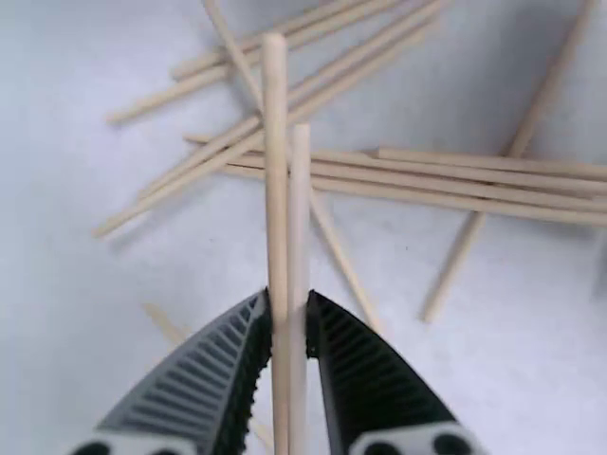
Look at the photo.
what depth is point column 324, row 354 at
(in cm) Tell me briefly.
The distance between the lens and point column 324, row 354 is 10cm.
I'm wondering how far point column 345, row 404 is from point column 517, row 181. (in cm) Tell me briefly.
Measured in 3D, the distance from point column 517, row 181 to point column 345, row 404 is 15cm.
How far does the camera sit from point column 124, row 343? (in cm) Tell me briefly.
From the lens, point column 124, row 343 is about 25cm away.
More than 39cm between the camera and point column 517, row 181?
No.
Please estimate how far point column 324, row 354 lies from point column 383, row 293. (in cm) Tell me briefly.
Measured in 3D, the distance from point column 324, row 354 to point column 383, row 293 is 12cm.
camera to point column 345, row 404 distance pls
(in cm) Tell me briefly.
Point column 345, row 404 lies at roughly 9cm from the camera.
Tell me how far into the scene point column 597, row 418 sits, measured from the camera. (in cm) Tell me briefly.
The estimated depth of point column 597, row 418 from the camera is 21cm.
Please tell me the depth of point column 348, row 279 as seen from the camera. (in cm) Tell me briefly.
The distance between the lens and point column 348, row 279 is 22cm.
